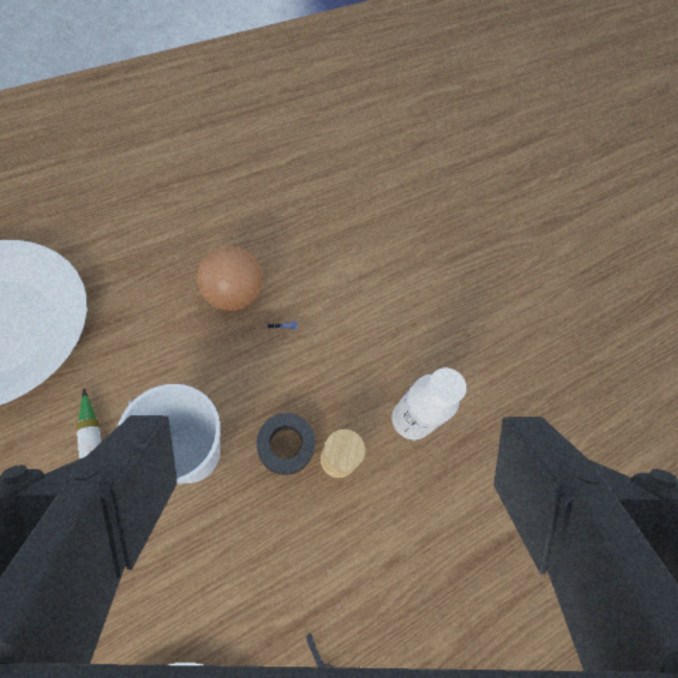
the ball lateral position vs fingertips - 10.4 cm left
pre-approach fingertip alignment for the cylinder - 0.8 cm right, 15.4 cm down
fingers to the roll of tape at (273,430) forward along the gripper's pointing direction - 26.8 cm
